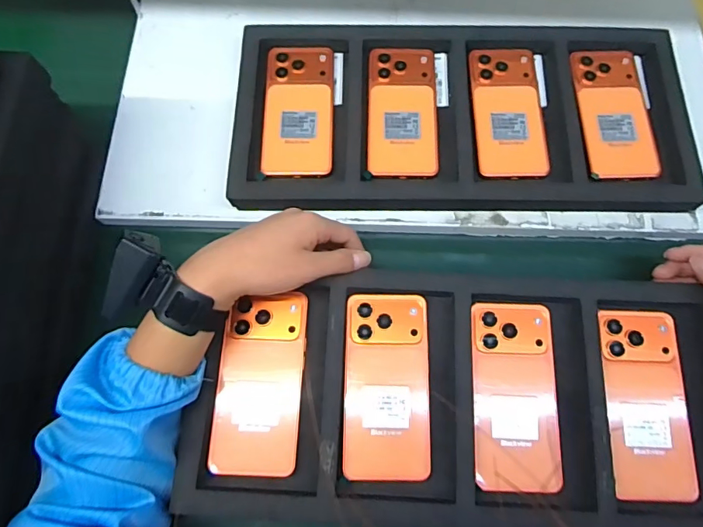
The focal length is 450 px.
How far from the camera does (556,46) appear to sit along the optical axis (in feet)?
1.65

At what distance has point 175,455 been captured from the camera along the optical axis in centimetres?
39.2

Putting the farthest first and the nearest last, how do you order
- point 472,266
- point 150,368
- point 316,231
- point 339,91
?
point 339,91
point 472,266
point 316,231
point 150,368

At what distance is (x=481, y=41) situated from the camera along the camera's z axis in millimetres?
511

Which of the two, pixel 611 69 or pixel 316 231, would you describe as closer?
pixel 316 231

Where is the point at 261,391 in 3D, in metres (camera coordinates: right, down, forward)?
(-0.081, 0.116, 0.409)

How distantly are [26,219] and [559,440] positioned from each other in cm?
49.8

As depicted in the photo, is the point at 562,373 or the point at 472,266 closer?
the point at 562,373

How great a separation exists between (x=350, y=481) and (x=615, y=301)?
11.59 inches

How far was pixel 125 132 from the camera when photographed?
532mm

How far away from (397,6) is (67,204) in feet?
1.44

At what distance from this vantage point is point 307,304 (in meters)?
0.43

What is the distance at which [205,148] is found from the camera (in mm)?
524

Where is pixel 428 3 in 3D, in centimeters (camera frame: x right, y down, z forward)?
(9.7, -32.2, 56.8)

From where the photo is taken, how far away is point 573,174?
17.98 inches

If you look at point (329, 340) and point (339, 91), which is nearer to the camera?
point (329, 340)

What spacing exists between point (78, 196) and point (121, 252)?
0.584ft

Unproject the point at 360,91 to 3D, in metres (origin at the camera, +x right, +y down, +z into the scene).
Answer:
(0.011, -0.187, 0.500)

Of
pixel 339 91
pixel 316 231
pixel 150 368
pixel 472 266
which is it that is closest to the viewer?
pixel 150 368

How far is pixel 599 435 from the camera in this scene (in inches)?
14.77

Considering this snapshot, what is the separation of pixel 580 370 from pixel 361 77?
375mm

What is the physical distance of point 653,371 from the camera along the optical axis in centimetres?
39.8

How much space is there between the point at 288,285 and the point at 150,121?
0.29 meters
